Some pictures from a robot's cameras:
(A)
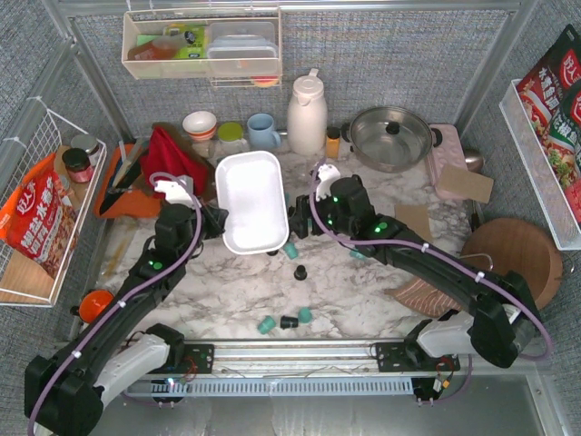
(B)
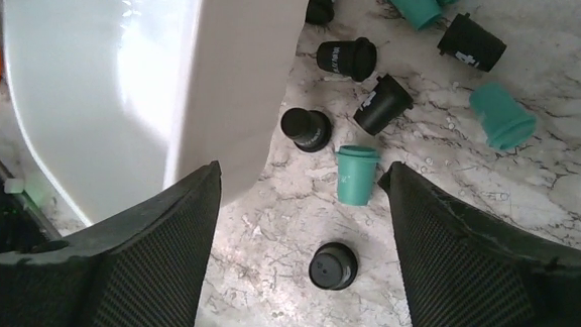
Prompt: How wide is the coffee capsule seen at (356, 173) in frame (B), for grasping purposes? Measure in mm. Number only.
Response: 29

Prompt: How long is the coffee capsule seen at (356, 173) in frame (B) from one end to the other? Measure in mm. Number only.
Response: 45

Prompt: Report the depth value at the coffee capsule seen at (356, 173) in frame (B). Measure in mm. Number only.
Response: 298

